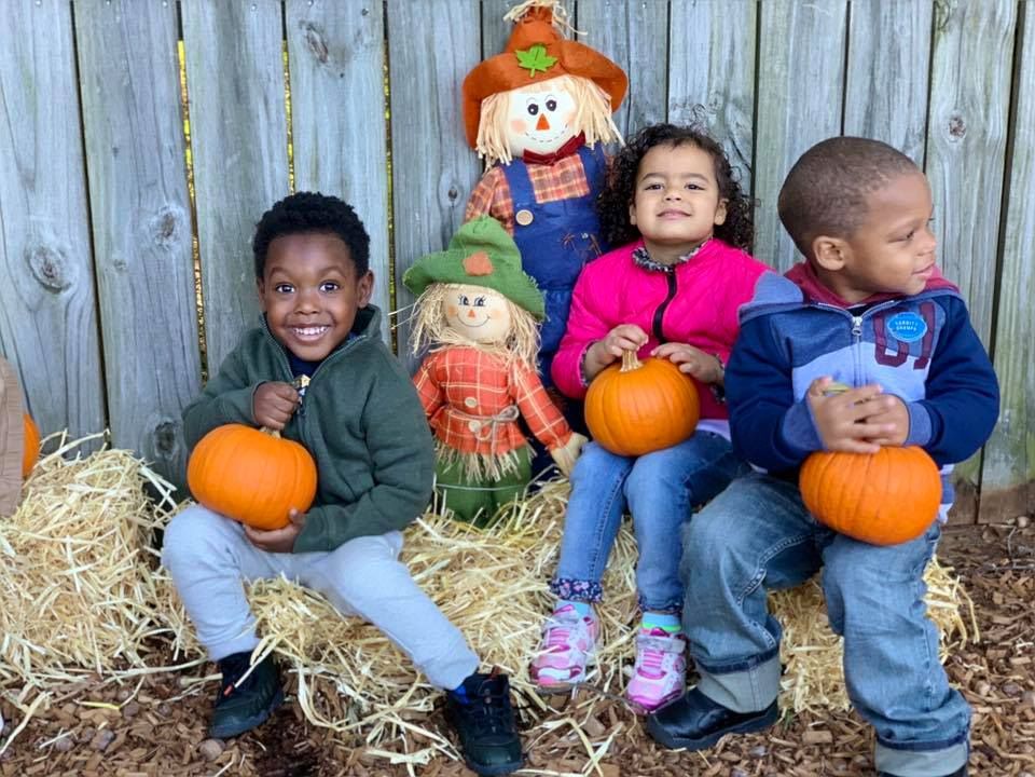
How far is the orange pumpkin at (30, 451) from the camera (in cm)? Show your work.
Opposite edges: (27, 414), (25, 480)
Physical size: about 21.5 cm
Size in the image = sqrt((27 - 25)^2 + (480 - 414)^2) = 66 px
Focal length: about 1150 px
Distance from the camera = focal length * physical size / size in the image = 1150 * 21.5 / 66 = 374.6 cm
